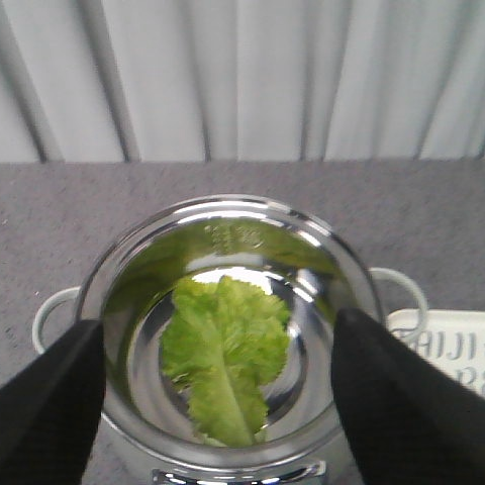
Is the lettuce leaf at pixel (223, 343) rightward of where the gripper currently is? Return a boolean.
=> true
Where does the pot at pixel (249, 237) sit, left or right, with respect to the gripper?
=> right
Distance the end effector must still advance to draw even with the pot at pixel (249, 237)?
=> 33 centimetres
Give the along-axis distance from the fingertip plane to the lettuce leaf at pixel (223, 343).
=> 25 centimetres
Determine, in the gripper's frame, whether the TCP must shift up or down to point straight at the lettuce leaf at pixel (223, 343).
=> down
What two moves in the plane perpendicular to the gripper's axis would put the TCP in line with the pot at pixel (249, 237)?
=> right: 4 centimetres; down: 11 centimetres
